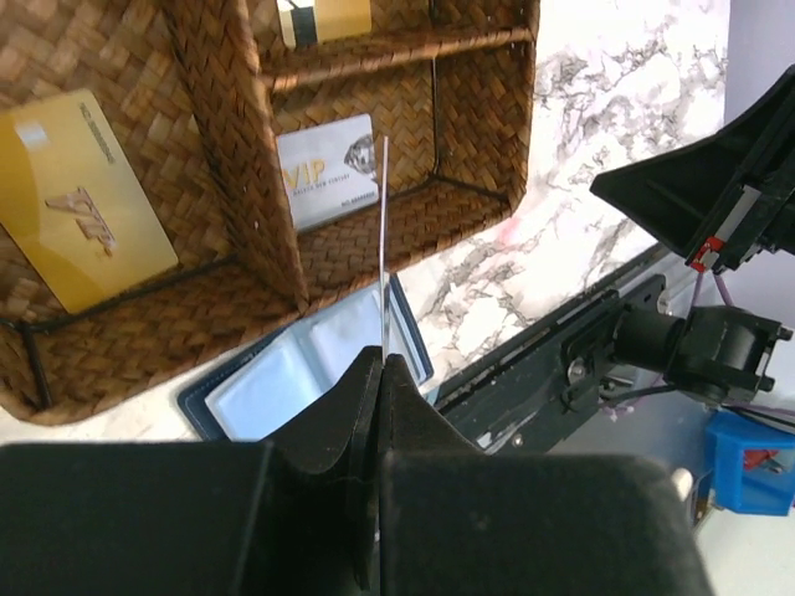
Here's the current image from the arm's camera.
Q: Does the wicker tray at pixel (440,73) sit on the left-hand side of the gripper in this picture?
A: no
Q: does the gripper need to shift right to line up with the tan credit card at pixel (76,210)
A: no
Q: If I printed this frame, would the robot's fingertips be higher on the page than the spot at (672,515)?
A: Yes.
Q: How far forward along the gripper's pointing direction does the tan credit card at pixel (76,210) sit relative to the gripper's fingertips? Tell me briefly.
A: Roughly 8.6 cm.
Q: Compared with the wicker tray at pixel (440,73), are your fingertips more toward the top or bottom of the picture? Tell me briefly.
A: The fingertips are nearer the bottom of the picture than the wicker tray at pixel (440,73).
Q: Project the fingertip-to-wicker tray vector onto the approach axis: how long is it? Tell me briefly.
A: Something like 21.9 cm.
